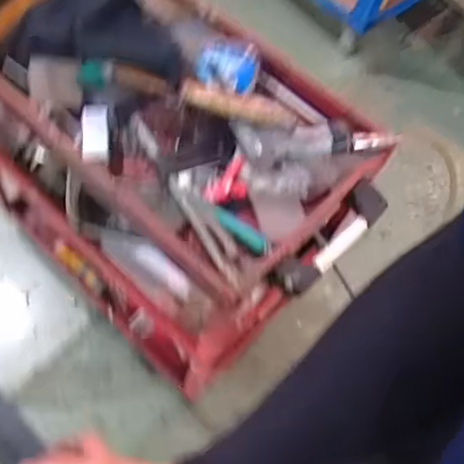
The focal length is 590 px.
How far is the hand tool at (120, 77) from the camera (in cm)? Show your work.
Edge pixels: (77, 80), (170, 87)
True size across the line of sight ~ 13.7 cm
Size in the image = sqrt((170 - 77)**2 + (87 - 80)**2) = 93 px
Distance = focal length * true size / size in the image = 590 * 13.7 / 93 = 86.9 cm
